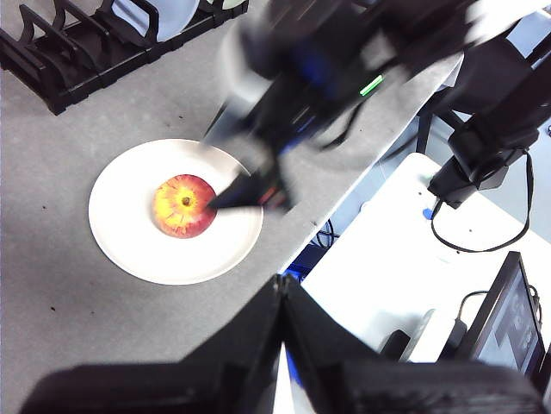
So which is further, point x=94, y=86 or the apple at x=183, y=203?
It would be point x=94, y=86.
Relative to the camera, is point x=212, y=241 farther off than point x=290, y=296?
yes
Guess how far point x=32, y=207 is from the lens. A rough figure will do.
I'd say 45 centimeters.
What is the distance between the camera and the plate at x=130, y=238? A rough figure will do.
Approximately 45 centimeters.
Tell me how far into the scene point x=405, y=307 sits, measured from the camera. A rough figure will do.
About 50 centimeters.
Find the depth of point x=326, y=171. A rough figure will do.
Point x=326, y=171 sits about 58 centimeters away.
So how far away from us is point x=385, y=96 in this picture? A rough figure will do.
The depth is 70 centimeters.
